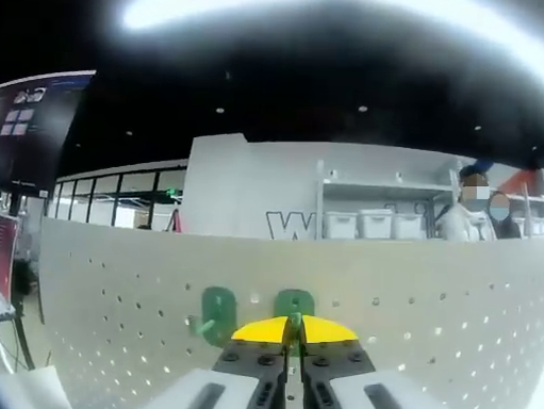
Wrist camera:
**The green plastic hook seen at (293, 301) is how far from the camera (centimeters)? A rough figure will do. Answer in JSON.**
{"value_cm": 13}

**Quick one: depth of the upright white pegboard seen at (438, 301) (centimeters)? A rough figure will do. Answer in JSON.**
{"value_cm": 11}

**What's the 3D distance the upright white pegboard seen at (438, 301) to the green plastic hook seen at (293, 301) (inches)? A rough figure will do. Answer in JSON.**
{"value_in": 4}

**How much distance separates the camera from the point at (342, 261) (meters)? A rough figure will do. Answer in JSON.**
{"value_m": 0.13}

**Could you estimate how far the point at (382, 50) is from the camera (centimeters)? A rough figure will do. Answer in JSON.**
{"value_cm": 151}

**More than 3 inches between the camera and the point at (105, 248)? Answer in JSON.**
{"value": true}

